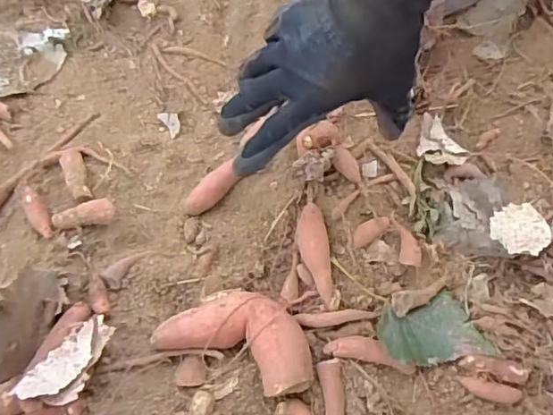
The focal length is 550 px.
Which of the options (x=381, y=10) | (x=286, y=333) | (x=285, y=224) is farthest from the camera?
(x=285, y=224)

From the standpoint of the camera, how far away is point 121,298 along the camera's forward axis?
443 mm

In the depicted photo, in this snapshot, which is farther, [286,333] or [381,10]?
[286,333]

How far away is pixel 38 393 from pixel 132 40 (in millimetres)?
361

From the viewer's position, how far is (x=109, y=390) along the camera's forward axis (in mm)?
411

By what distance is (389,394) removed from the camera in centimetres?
39.5

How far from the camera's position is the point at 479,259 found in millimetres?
433

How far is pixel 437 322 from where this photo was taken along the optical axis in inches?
16.43

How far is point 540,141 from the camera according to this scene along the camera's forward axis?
0.485 metres

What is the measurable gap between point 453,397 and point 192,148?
304 millimetres

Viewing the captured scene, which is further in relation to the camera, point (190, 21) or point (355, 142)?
point (190, 21)

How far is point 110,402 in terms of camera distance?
40.5cm

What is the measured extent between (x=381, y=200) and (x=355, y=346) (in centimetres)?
12.9

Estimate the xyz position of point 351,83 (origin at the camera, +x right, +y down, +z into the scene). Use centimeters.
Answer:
(4.8, -7.9, 34.7)

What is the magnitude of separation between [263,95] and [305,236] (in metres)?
0.120

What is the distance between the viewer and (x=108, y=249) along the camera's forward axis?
18.30 inches

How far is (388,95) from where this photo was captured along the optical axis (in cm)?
36.5

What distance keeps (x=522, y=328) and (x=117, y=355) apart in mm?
311

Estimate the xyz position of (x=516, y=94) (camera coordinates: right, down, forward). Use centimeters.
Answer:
(22.8, -10.7, 51.0)

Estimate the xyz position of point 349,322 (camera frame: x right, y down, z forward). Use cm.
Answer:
(5.6, 8.8, 41.7)

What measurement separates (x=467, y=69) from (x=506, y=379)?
298mm

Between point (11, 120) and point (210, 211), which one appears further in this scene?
point (11, 120)

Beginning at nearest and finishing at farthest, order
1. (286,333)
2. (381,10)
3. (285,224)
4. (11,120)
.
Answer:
(381,10), (286,333), (285,224), (11,120)
